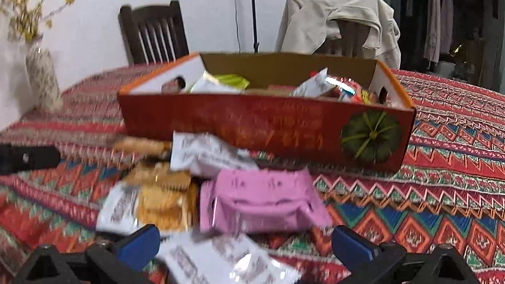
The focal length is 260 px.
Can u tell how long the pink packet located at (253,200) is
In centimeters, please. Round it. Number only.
9

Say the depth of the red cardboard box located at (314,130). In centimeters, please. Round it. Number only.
24

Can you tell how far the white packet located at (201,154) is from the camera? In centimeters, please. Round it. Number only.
23

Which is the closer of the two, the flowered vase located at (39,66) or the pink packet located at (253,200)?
pink packet

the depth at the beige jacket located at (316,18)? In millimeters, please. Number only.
1021

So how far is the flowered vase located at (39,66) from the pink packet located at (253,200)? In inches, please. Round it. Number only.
24

